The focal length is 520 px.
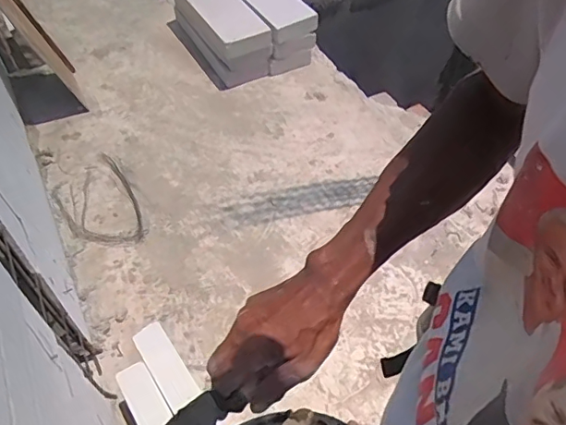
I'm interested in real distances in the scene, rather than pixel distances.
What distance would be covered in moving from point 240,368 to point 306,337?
6.1cm

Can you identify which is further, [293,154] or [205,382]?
[293,154]

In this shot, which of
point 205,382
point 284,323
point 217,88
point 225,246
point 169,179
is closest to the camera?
point 284,323

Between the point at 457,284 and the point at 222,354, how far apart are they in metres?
0.210

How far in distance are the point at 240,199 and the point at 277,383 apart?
49.81 inches

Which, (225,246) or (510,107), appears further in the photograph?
(225,246)

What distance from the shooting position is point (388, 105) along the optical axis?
7.140 feet

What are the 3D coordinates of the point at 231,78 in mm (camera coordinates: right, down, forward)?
(-199, -517, 2000)

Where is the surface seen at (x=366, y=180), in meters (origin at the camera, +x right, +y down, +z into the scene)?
(0.275, -0.106, 1.720)

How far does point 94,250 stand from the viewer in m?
1.626

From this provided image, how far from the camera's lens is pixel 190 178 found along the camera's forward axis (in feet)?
5.790

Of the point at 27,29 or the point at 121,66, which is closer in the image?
the point at 27,29

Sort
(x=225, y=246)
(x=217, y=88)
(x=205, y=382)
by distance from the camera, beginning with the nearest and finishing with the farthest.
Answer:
(x=205, y=382) < (x=225, y=246) < (x=217, y=88)

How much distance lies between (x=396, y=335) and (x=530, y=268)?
1187 mm

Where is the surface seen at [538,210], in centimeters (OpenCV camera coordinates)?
(13.1, -0.1, 26.5)

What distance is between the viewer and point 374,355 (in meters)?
1.395

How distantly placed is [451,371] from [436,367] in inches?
0.67

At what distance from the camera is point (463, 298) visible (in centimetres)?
38.0

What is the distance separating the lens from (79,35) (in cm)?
221.4

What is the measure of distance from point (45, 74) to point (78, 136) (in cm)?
45.4

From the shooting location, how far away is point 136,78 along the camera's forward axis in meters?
2.079

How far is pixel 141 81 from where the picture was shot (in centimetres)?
205.0

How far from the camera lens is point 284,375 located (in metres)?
0.456
